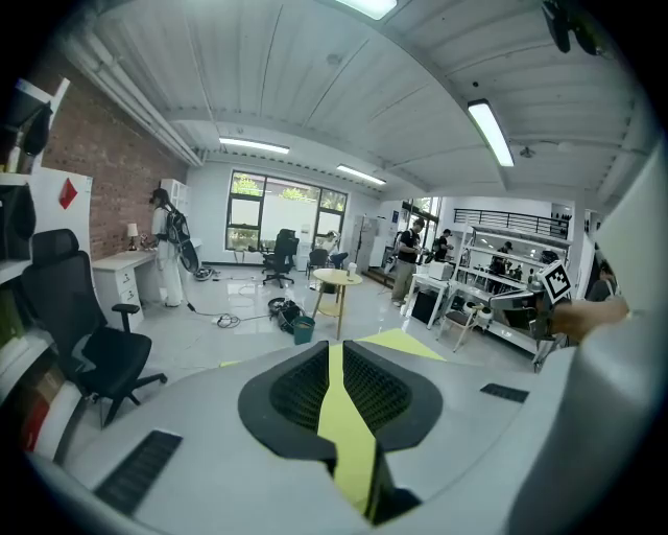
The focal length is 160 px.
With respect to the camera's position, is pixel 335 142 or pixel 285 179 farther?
pixel 285 179

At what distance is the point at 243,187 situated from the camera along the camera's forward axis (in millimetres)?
5095

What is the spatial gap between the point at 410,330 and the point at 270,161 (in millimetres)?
6667

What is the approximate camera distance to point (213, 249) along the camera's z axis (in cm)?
492.4

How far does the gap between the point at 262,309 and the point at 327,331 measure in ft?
4.419

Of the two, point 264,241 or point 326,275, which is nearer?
point 326,275

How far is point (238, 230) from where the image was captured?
539.3cm

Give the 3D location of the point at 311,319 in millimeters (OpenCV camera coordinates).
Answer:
(-373, 751, 2231)

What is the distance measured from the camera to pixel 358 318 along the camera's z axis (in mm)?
3247

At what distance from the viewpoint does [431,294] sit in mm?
3412

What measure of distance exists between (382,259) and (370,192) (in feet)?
10.732

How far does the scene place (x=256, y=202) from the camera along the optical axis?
5.451 meters

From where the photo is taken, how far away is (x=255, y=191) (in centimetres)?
533.0

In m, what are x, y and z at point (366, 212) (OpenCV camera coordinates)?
(1.406, -2.611, 7.405)

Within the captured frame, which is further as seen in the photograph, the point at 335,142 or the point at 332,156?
the point at 332,156

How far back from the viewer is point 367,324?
10.041ft

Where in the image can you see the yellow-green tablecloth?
(350, 439)

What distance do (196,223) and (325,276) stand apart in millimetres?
5392
